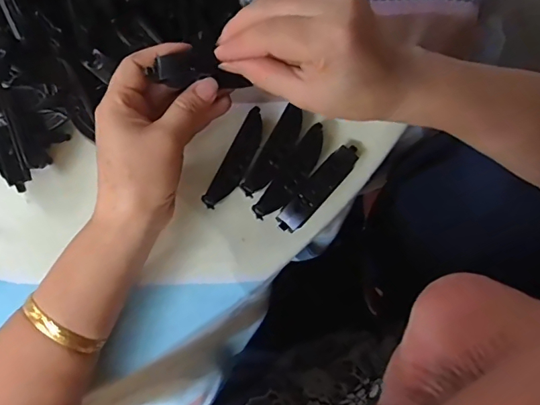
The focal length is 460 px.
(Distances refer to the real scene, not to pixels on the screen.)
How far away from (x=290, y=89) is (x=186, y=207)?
0.12 m

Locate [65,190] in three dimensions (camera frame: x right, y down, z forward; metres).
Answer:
(-0.152, -0.009, 0.333)

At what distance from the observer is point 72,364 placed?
269mm

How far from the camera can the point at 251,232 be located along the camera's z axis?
0.33 metres

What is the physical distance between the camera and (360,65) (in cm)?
24.6

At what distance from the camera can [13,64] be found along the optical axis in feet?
1.09

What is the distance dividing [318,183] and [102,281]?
0.16 metres

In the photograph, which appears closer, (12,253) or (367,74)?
(367,74)

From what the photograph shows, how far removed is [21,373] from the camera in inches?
10.04

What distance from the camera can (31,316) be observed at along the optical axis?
0.26 meters

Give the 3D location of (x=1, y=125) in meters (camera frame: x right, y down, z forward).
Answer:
(-0.185, -0.053, 0.303)

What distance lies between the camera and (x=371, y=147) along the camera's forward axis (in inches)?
13.76

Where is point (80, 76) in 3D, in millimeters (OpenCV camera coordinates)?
(-136, -90, 316)

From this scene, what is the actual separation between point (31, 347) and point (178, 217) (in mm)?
122

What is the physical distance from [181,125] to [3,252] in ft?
0.54

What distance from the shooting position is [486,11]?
638mm

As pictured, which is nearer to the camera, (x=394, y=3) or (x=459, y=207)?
(x=394, y=3)

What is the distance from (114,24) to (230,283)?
203 mm

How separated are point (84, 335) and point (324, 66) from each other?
0.20 meters

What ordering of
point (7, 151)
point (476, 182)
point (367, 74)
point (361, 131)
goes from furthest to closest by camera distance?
point (476, 182) → point (361, 131) → point (7, 151) → point (367, 74)

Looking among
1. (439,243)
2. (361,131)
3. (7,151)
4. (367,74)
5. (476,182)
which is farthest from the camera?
(439,243)

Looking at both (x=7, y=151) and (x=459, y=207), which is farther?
(x=459, y=207)

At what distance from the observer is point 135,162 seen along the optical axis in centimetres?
25.7
